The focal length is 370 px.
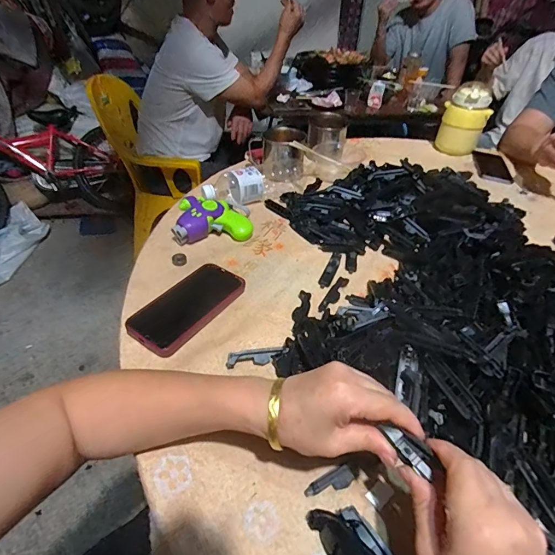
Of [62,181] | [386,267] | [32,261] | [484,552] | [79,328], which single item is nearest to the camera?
[484,552]

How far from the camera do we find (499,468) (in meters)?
0.35

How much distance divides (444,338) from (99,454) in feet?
1.17

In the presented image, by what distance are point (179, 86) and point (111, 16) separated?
1289mm

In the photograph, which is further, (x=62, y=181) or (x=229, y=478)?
(x=62, y=181)

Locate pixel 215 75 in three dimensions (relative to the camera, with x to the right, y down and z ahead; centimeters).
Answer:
(-22.0, -70.6, 124.1)

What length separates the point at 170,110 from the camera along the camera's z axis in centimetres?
130.9

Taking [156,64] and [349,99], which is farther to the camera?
[349,99]

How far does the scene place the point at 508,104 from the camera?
1.58 m

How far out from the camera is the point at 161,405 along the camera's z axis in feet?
1.04

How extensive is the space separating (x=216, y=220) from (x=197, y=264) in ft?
0.32

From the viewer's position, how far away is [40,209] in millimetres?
1703

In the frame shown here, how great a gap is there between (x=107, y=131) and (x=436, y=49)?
158.1 cm

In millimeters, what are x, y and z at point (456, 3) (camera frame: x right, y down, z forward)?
(804, -1243, 1658)

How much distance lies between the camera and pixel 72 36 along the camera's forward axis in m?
1.89

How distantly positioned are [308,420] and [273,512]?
11.2 cm

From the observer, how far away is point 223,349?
1.451 ft

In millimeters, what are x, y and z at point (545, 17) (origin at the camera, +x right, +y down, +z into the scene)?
(1434, -1399, 1999)

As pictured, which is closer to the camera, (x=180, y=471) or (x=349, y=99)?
(x=180, y=471)

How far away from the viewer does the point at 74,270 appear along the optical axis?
5.076 feet

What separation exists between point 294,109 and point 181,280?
1.17m

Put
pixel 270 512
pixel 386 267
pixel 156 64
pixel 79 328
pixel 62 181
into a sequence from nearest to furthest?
pixel 270 512 → pixel 386 267 → pixel 156 64 → pixel 79 328 → pixel 62 181

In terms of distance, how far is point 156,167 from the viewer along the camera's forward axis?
132.4 cm
